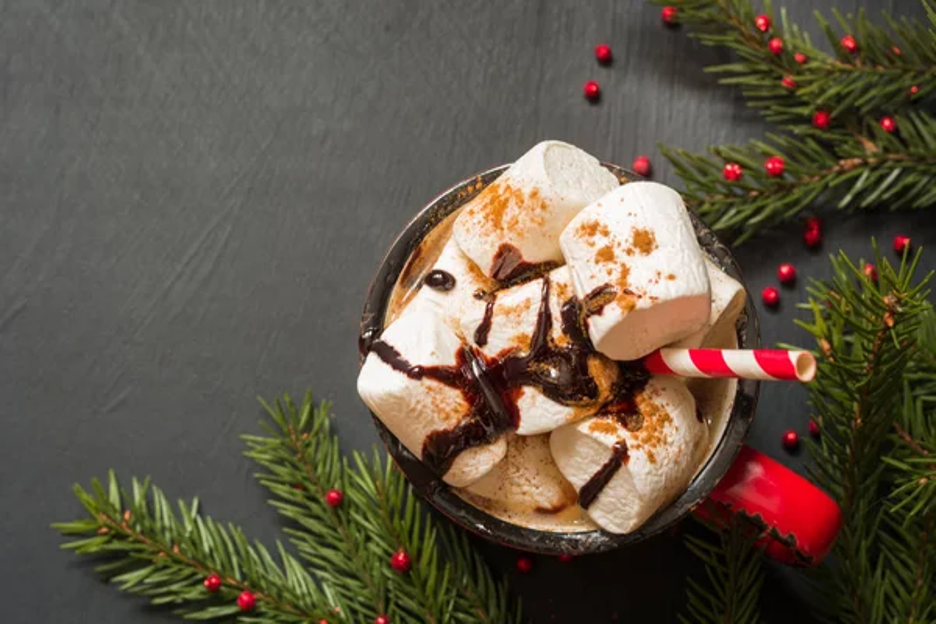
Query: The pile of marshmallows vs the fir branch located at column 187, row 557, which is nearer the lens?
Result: the pile of marshmallows
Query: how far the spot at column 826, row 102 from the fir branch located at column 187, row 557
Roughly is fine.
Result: about 8 in
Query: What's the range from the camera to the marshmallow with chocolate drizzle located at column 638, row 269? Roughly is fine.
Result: about 13 in
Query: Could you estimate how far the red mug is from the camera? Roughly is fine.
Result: about 14 in
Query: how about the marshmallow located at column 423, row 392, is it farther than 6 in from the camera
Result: yes
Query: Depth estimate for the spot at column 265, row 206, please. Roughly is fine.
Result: about 17 in
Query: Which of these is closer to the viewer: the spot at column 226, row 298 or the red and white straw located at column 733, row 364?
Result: the red and white straw located at column 733, row 364
